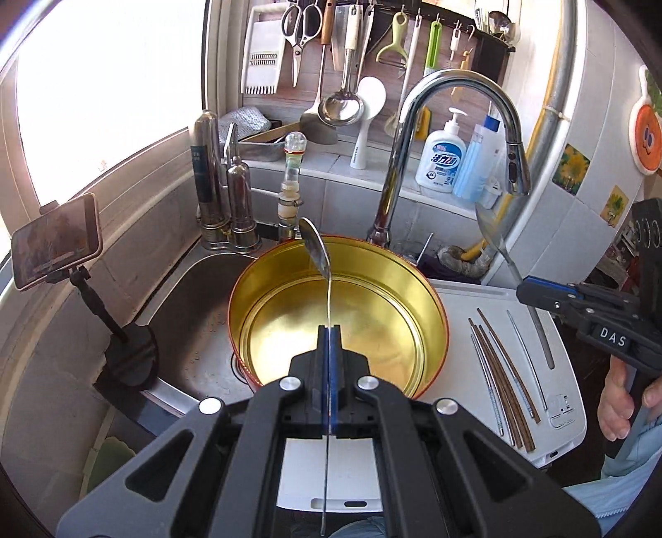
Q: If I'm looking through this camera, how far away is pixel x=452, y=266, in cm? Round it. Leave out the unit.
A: 52
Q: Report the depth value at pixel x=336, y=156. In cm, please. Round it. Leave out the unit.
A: 58
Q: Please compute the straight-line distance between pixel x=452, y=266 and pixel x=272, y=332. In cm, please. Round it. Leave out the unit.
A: 41
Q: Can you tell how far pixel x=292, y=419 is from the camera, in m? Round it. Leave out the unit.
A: 0.07
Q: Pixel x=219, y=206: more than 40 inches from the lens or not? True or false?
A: false
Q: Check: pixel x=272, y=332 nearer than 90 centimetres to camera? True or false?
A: true
